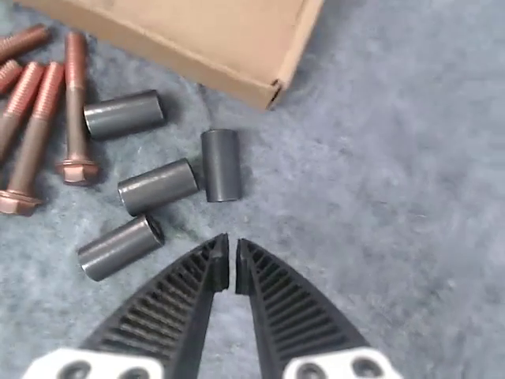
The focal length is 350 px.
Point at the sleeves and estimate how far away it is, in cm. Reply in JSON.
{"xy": [158, 185], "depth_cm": 16.4}
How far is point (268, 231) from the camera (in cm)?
18.2
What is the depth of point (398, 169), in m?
0.193
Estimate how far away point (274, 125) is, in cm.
18.8
